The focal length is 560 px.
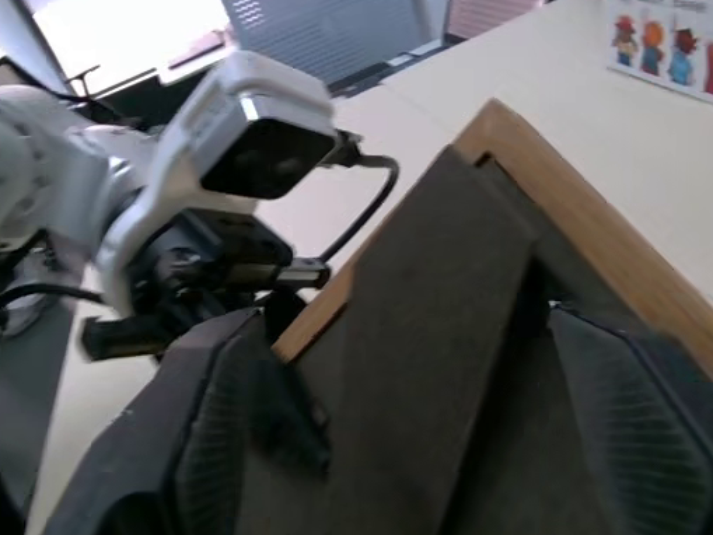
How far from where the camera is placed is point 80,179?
234 mm

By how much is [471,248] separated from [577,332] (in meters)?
0.036

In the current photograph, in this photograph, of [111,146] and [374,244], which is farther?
[111,146]

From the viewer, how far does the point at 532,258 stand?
0.386ft

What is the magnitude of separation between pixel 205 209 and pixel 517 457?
5.52 inches

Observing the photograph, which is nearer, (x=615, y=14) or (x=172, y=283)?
(x=172, y=283)

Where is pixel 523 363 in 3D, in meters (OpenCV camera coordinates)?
(0.036, 0.021, 0.119)

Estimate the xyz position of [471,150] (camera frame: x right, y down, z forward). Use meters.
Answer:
(0.028, -0.028, 0.134)

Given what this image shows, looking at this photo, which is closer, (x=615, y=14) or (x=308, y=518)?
(x=308, y=518)

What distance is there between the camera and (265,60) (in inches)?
7.22

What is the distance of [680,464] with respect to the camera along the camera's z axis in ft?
0.212

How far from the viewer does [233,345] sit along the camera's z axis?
83 mm

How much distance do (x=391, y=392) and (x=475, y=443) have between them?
0.90 inches

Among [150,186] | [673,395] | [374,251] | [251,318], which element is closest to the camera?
[673,395]

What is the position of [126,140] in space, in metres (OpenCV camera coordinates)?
(-0.103, -0.057, 0.245)

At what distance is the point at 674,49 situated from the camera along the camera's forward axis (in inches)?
17.82

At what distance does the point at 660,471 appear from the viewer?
6.8 cm

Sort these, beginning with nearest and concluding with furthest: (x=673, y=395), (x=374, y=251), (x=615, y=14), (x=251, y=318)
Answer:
(x=673, y=395), (x=251, y=318), (x=374, y=251), (x=615, y=14)

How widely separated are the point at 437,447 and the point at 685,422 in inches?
2.50

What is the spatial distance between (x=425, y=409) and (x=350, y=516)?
0.035 meters

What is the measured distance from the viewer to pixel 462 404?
0.119 m

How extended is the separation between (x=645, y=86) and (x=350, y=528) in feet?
1.684

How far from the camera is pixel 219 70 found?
17.8 cm
